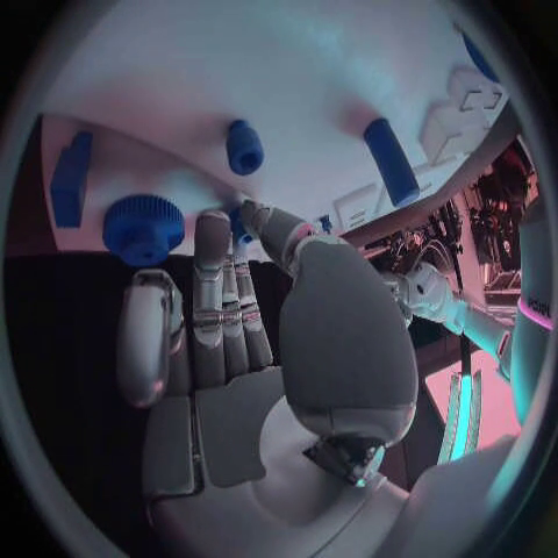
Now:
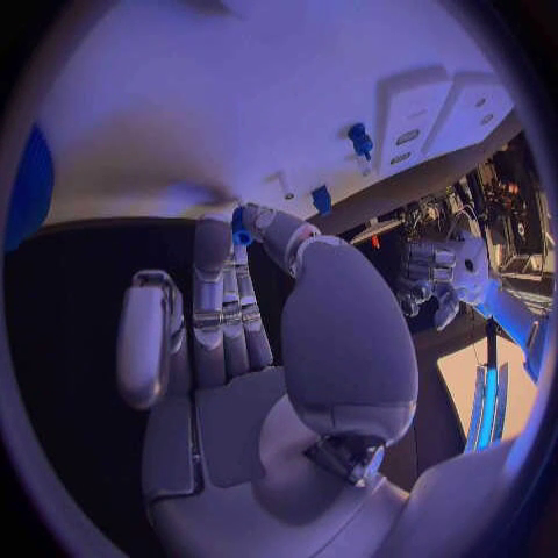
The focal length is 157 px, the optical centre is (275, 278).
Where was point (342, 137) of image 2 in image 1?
[316, 221]
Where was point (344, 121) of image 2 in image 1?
[316, 216]
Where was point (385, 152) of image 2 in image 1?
[344, 223]
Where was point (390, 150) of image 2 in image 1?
[347, 221]
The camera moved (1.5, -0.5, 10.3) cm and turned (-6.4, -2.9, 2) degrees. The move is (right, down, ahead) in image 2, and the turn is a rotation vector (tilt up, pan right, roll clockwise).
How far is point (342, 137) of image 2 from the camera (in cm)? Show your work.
In image 1: (316, 221)
Lens distortion: too large to triangulate
Estimated depth ~ 9.1 cm
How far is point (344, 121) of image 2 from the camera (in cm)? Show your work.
In image 1: (316, 216)
Lens distortion: too large to triangulate
Estimated depth ~ 7.6 cm
